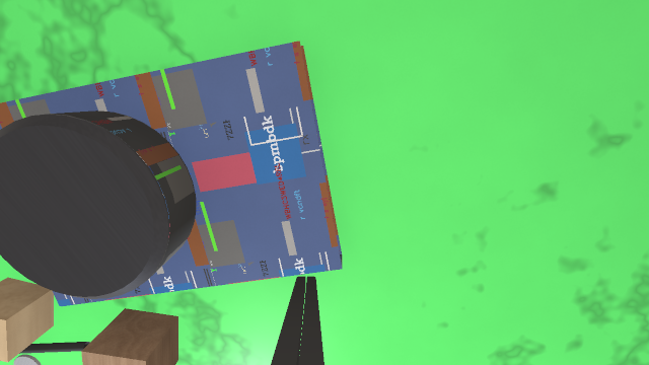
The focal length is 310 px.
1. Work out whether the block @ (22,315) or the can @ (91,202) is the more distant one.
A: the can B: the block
B
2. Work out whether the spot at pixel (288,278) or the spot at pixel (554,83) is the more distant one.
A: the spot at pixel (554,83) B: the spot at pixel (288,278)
B
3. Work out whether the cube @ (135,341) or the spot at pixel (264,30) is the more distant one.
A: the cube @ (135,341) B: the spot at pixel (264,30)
A
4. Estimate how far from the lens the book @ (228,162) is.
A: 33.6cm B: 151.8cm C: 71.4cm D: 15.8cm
D
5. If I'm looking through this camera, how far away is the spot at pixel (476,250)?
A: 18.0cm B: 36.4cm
A
